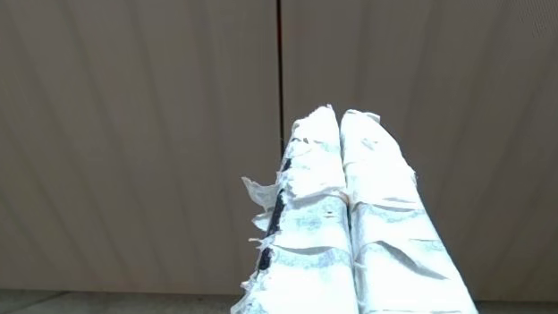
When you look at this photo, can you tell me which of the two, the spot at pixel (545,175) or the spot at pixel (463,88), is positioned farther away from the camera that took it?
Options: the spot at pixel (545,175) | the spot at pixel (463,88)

the spot at pixel (545,175)

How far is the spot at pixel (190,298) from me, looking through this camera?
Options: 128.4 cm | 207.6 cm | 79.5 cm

79.5 cm

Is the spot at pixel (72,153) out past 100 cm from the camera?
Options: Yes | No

No

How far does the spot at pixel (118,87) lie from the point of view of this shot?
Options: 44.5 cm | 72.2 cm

44.5 cm

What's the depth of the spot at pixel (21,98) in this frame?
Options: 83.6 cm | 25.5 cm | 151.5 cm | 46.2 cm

46.2 cm

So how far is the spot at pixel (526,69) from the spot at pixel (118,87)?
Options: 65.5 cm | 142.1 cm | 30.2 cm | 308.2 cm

30.2 cm

